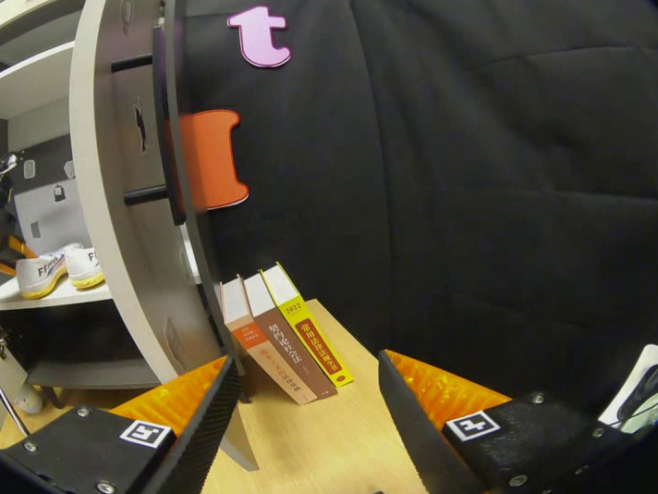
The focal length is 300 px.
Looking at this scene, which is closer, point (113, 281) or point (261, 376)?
point (113, 281)

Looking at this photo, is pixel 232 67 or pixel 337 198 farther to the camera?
pixel 337 198

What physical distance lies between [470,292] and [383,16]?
111.3cm

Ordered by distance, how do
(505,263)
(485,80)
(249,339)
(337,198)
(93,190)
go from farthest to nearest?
1. (337,198)
2. (505,263)
3. (485,80)
4. (249,339)
5. (93,190)

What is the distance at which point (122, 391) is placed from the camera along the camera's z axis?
19.57 inches

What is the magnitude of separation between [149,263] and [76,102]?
5.38 inches

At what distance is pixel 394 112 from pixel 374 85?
0.460 feet

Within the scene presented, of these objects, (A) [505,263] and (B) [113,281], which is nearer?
(B) [113,281]

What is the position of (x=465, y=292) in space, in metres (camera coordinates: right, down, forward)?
(0.446, 0.176, 0.881)

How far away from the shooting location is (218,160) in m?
0.69

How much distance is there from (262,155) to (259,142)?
47mm

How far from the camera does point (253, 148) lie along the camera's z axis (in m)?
0.75

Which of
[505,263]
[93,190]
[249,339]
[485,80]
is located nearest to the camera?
[93,190]

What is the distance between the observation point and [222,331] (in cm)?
44.3

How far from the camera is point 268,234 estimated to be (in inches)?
33.13

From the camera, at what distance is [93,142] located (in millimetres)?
103

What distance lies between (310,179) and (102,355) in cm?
78.2

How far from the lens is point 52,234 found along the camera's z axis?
48.3cm

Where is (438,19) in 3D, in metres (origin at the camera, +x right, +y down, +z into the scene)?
(0.358, -0.745, 0.577)

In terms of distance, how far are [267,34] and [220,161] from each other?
0.50m

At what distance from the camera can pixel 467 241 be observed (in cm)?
82.2

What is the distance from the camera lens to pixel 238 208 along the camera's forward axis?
77.6cm

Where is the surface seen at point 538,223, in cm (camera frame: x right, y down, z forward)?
(55.3, -5.3, 62.8)
